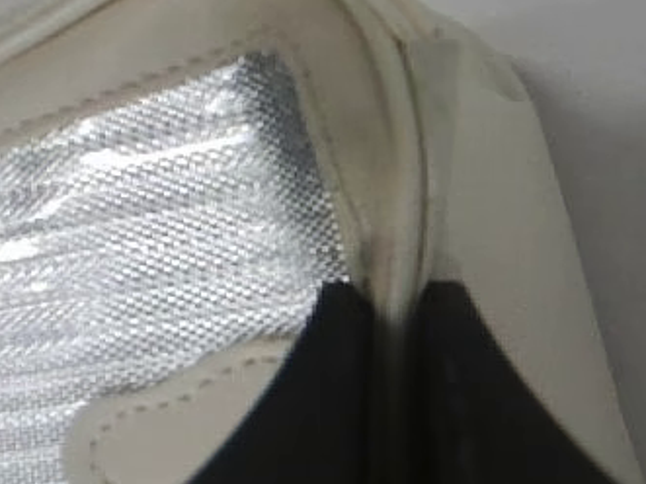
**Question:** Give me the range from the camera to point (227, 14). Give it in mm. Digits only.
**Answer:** 144

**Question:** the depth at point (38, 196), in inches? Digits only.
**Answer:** 6.4

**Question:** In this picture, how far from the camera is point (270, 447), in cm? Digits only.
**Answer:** 8.3

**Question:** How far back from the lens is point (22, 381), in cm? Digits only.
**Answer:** 16.9

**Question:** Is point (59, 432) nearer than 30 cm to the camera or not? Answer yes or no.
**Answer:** Yes

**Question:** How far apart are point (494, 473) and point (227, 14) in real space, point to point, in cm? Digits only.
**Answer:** 8.9

